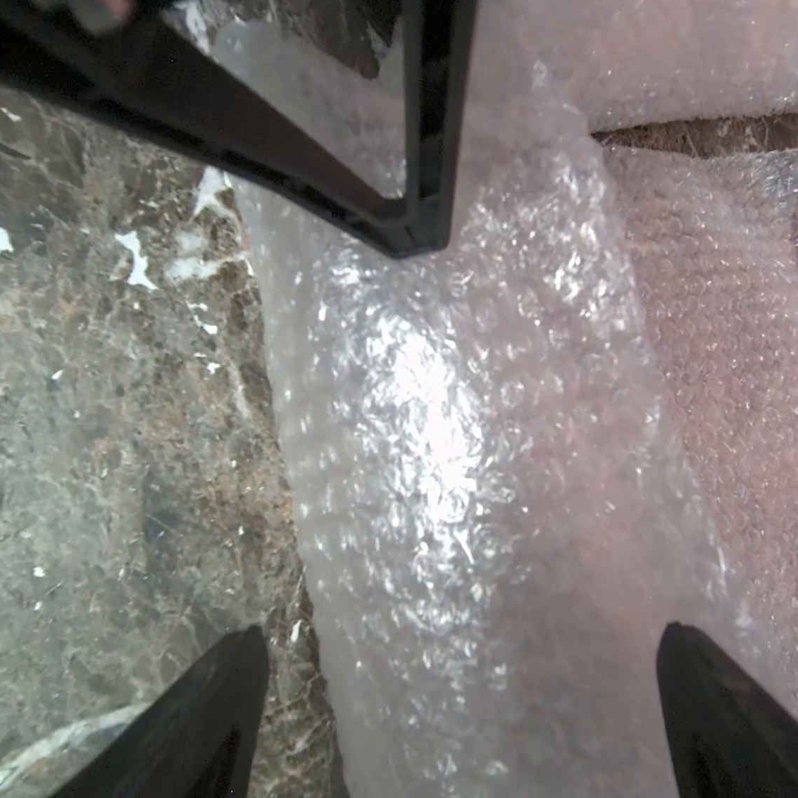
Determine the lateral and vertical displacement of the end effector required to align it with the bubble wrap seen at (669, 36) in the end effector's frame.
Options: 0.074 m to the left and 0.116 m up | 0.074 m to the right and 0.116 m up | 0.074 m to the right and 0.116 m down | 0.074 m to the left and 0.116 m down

0.074 m to the right and 0.116 m up

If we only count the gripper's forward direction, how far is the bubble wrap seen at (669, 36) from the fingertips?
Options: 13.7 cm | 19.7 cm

13.7 cm

